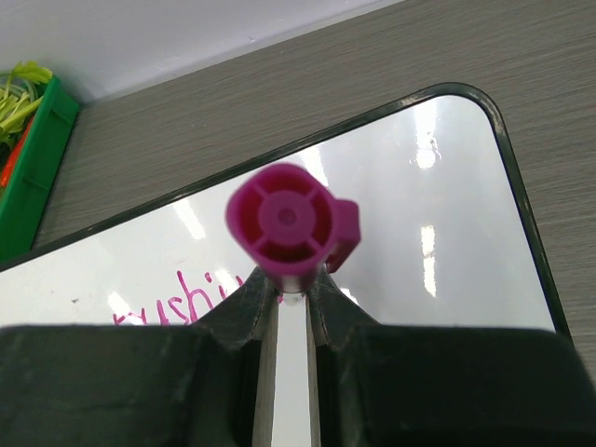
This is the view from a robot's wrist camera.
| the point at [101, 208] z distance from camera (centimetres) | 50.3 |
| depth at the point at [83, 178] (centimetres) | 54.1 |
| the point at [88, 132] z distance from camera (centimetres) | 58.1 |
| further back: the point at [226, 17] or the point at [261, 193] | point at [226, 17] |
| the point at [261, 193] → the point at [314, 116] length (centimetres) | 39.4 |
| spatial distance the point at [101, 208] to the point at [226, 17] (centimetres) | 32.2 |
